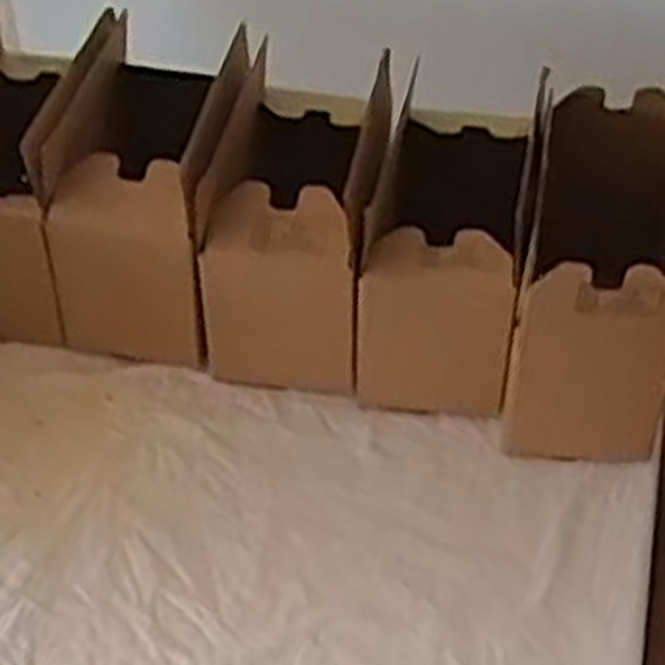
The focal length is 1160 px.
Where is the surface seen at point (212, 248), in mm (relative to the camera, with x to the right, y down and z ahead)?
(-84, -59, 815)

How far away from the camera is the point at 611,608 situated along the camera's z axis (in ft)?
2.414

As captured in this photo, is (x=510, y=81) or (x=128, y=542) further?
(x=510, y=81)

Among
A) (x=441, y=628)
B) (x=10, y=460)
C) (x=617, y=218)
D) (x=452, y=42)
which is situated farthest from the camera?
(x=452, y=42)

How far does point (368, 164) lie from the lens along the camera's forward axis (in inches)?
30.69

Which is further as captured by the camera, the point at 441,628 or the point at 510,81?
the point at 510,81

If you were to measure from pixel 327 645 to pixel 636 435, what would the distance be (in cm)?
25.6

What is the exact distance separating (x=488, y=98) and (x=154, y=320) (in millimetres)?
464

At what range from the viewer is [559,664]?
71.6 cm

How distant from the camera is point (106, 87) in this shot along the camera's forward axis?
0.861m

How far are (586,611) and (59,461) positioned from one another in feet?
1.246

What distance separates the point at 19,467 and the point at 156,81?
31.0 cm

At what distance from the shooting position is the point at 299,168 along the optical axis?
889mm

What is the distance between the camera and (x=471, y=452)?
2.770 ft

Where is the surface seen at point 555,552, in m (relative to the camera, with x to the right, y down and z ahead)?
(0.148, 0.146, 0.772)

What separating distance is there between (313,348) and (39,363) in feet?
0.729

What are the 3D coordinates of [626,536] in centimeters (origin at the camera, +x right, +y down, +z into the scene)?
(19.4, 13.5, 77.0)

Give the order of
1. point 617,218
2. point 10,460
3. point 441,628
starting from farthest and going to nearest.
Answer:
point 617,218 > point 10,460 > point 441,628

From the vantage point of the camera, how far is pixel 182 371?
0.894m

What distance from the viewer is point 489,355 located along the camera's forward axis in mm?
822

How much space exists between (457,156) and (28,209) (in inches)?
12.63

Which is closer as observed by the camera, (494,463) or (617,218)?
(494,463)

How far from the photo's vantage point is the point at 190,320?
0.860m
